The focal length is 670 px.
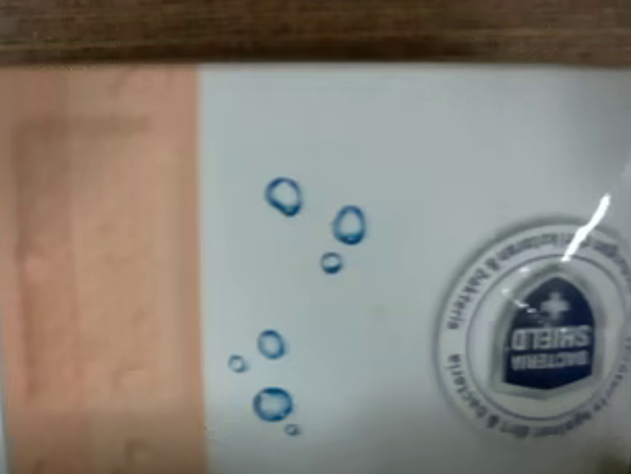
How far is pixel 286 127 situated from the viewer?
2.36 inches

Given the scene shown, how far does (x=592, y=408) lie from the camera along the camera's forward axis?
68mm

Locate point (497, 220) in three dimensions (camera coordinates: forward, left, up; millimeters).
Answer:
(62, -17, 2)

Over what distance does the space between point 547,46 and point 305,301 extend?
63mm

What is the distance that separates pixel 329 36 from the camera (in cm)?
9.8

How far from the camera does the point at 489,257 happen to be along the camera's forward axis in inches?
2.48

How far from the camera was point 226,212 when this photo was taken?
61mm

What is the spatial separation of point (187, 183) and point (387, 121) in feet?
0.062

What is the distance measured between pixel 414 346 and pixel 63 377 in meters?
0.033

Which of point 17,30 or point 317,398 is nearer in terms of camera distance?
point 317,398

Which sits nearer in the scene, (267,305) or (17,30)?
(267,305)

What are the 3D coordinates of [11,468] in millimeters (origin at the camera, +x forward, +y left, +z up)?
(65, 30, -23)

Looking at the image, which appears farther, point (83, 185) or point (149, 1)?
point (149, 1)

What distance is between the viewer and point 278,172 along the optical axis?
6.0cm

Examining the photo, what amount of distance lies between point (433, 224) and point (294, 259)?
13 mm

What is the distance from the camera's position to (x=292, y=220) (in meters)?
0.061

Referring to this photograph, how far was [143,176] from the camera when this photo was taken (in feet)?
0.196

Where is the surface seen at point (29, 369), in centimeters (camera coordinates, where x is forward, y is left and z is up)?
(6.3, 2.7, -1.2)

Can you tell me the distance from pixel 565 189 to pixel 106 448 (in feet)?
0.164

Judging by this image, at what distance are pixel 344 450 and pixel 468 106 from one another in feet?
0.114

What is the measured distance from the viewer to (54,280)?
61 mm
